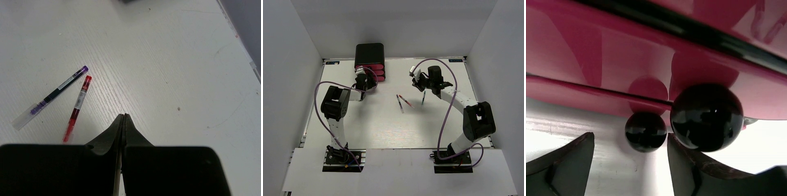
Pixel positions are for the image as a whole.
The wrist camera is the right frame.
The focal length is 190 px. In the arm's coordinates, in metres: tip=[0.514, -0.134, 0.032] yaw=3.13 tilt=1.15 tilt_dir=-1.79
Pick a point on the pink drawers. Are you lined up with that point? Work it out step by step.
Pink drawers: at (607, 52)
Going straight down, the gripper lands at: (629, 137)
Error right in the image ~ -0.042 m
Error up in the image ~ 0.020 m
Image right, in the arm's axes = (cos(yaw), sin(yaw)) = (cos(3.13), sin(3.13)) = (-1.000, 0.012)
Image up, in the arm's axes = (-sin(yaw), cos(yaw)) = (-0.012, -1.000)
Move = error right * image right + error up * image up = -0.042 * (-1.000, 0.012) + 0.020 * (-0.012, -1.000) = (0.042, -0.021) m
Target = tip + move = (0.514, -0.134) + (0.042, -0.021) = (0.556, -0.155) m
Length of the move = sqrt(0.042**2 + (-0.021)**2) = 0.047 m
Lined up (within 0.02 m)? 0.047 >= 0.02, so no
